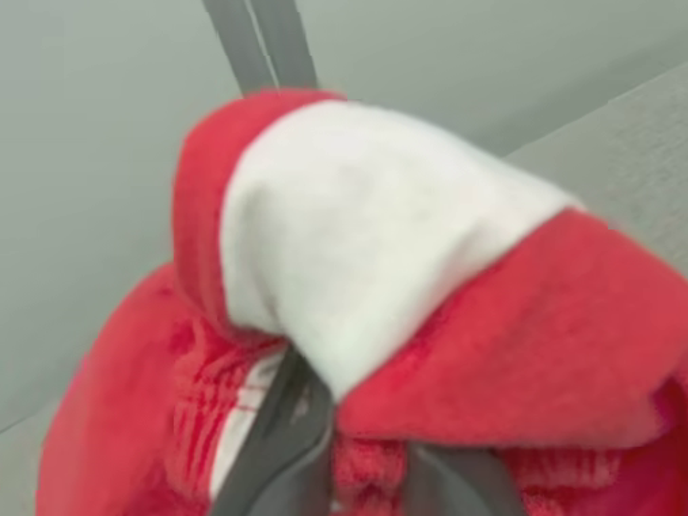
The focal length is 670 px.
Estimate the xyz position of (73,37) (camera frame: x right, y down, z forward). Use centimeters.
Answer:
(-21.2, -17.4, 53.6)

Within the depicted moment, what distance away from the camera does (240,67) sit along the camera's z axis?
24.41 inches

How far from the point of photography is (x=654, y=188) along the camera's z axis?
40.2 cm

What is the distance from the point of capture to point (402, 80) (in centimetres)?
70.8

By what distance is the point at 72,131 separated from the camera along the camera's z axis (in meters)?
0.582

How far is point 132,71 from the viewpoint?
0.574 meters

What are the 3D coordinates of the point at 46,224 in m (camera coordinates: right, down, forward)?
(-0.276, -0.031, 0.625)

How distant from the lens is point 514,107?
80.6 cm

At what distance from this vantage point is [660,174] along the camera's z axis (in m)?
0.410

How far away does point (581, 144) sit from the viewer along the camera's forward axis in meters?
0.457

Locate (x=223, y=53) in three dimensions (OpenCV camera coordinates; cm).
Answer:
(-10.6, -18.0, 60.2)

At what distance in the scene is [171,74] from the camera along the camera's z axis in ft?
1.941
